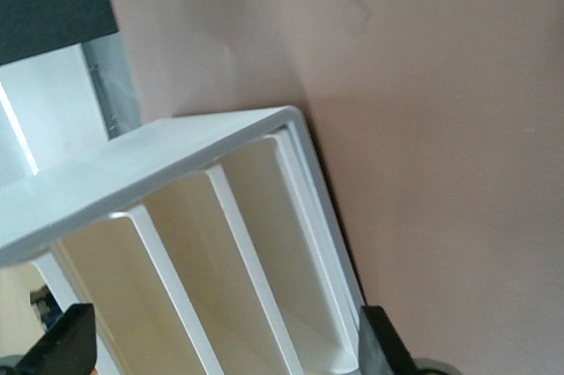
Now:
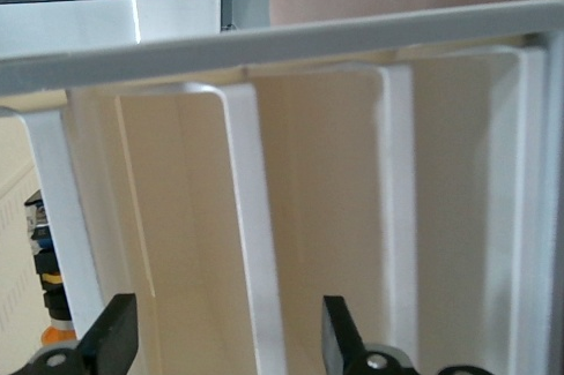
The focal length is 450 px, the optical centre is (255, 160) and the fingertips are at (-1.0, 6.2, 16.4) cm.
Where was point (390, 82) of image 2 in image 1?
[212, 176]
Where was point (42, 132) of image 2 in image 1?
[45, 265]
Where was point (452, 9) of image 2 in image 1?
[233, 127]
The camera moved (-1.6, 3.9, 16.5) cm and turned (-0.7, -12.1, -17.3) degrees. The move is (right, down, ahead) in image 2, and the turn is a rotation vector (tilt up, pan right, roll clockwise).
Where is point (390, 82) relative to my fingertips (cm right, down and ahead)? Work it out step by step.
Same point in image 1: (212, 176)
Lens distortion: small
With the camera's turn undone = (212, 176) rotated by (0.7, 12.1, 17.3) degrees = (304, 171)
Disparity in y = 171 − 82 = 89 px
Pixels from centre = 171 − 160 = 11 px
Depth = (focal length × move down − pixels from centre × move ahead) ÷ disparity = (450 × 3.9 − 11 × 16.5) ÷ 89 = (1755 − 181.5) ÷ 89 = 1573.5 ÷ 89 = 17.7 cm
Right of the camera = (x − centre x) × depth ÷ focal length = (390 − 255) × 17.7 ÷ 450 = 5.3 cm
Down from the camera = (y − centre y) × depth ÷ focal length = (82 − 160) × 17.7 ÷ 450 = -3.1 cm
Offset = (right, down, depth) − fingertips = (5.3, -3.1, 17.7) − (-1.0, 6.2, 16.4) = (6.3, -9.3, 1.3) cm
Between the fingers? no
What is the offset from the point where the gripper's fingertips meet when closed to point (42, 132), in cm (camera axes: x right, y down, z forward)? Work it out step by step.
Same point in image 1: (45, 265)
Lens distortion: small
With the camera's turn undone = (45, 265) rotated by (0.7, 12.1, 17.3) degrees = (132, 203)
Disparity in x = 132 − 42 = 90 px
Pixels from centre = 132 − 255 = -123 px
Depth = (focal length × move right − pixels from centre × move ahead) ÷ disparity = (450 × (-1.6) − (-123) × 16.5) ÷ 90 = (-720 − (-2029.5)) ÷ 90 = 1309.5 ÷ 90 = 14.6 cm
Right of the camera = (x − centre x) × depth ÷ focal length = (42 − 255) × 14.6 ÷ 450 = -6.9 cm
Down from the camera = (y − centre y) × depth ÷ focal length = (132 − 160) × 14.6 ÷ 450 = -0.9 cm
Offset = (right, down, depth) − fingertips = (-6.9, -0.9, 14.6) − (-1.0, 6.2, 16.4) = (-5.9, -7.1, -1.8) cm
Between the fingers? no
